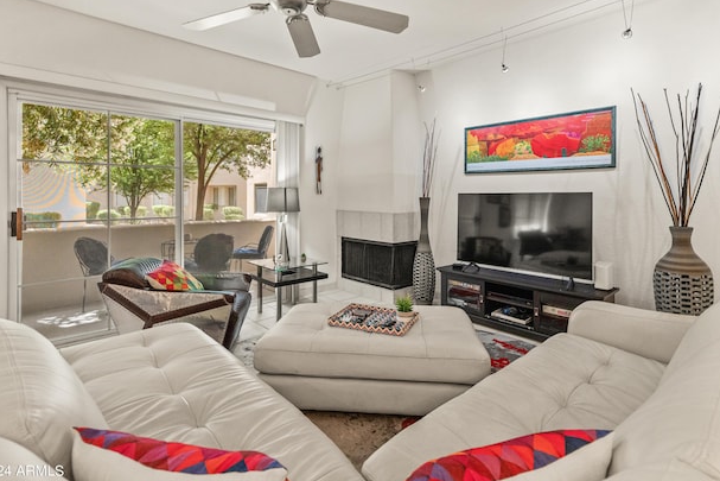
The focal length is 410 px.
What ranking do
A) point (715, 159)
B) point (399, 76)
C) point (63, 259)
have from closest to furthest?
1. point (715, 159)
2. point (63, 259)
3. point (399, 76)

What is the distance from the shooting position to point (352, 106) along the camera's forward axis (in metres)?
4.99

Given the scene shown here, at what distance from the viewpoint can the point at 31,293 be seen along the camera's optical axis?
10.7 feet

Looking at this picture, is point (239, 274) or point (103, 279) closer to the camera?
point (103, 279)

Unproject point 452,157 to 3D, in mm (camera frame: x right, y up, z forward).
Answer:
(990, 888, 4371)

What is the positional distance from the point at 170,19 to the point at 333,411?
10.5ft

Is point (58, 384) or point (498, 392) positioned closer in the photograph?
point (58, 384)

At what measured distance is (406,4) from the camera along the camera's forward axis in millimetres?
3056

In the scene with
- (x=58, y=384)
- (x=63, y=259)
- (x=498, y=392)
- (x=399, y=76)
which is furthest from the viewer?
(x=399, y=76)

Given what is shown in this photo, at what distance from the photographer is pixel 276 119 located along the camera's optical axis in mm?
4629

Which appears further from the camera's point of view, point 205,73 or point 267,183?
point 267,183

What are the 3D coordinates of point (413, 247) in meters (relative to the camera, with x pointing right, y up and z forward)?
(0.63, -0.08, 4.79)

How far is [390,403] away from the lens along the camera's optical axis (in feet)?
6.76

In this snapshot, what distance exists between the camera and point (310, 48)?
2546 millimetres

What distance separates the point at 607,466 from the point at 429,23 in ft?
11.3

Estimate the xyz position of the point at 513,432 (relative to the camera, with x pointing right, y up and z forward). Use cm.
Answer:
(49, -62, 132)

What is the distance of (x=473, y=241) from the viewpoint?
4.00 metres

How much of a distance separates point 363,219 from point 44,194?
304 centimetres

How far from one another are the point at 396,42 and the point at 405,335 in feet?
9.22

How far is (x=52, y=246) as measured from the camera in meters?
3.33

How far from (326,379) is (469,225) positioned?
8.07 ft

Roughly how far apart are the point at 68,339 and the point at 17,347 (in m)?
2.76

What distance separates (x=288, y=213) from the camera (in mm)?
4743
